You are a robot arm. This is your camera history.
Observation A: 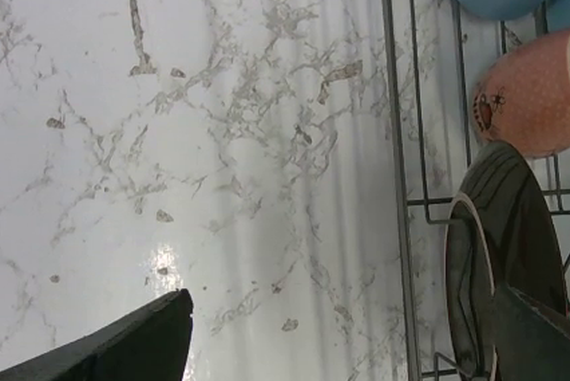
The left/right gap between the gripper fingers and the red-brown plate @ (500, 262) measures 6.9 centimetres to the right.
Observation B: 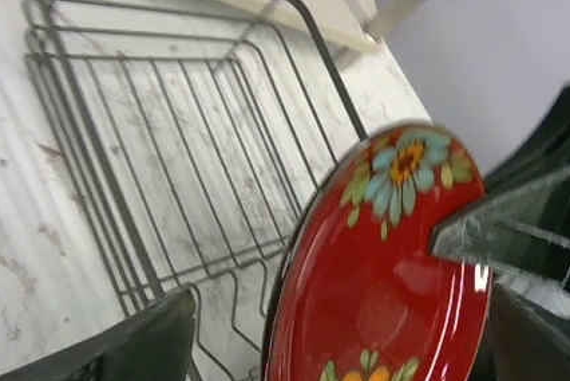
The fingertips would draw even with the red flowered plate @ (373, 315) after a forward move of 3.5 centimetres.
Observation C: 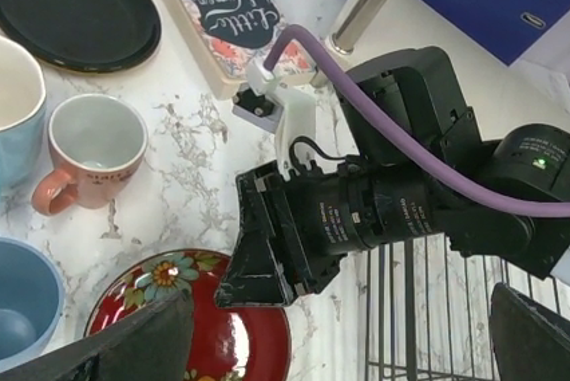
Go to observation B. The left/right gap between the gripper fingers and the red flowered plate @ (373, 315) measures 1.3 centimetres to the right.
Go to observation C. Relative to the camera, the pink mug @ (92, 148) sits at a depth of 42.4 centimetres.
